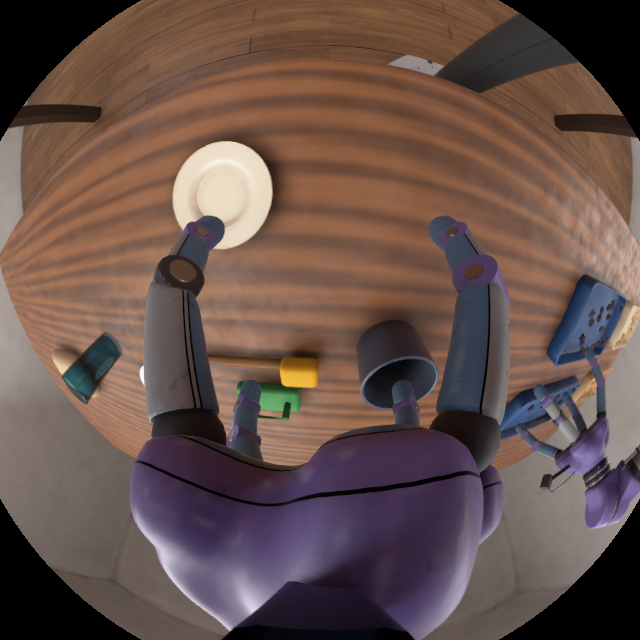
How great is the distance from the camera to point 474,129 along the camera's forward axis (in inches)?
5.56

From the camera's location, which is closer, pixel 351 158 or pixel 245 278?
pixel 351 158

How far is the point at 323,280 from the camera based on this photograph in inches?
10.22

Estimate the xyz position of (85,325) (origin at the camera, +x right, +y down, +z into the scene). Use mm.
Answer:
(-569, 13, 318)

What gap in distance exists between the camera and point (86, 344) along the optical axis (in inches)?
13.94

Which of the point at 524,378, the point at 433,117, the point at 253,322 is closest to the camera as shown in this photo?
the point at 433,117

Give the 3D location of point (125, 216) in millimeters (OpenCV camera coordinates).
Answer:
(-278, -148, 203)

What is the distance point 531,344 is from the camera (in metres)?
0.31

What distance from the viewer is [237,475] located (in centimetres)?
3.9

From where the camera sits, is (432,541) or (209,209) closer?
(432,541)

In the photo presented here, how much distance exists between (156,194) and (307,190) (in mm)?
196

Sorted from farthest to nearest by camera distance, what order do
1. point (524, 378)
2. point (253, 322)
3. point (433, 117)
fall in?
point (524, 378) → point (253, 322) → point (433, 117)

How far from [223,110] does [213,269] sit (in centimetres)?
19.8

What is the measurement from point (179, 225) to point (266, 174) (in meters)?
0.12

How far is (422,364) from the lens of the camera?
0.28m

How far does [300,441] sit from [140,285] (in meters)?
0.48

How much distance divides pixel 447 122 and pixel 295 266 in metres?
0.25

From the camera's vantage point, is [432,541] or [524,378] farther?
[524,378]

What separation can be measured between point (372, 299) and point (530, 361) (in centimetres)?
43.9

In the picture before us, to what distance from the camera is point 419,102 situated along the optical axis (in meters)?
0.14

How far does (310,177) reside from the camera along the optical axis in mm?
195

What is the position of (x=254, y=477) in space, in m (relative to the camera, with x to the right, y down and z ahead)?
(-0.015, 0.037, 0.041)

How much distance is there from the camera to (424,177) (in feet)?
0.61
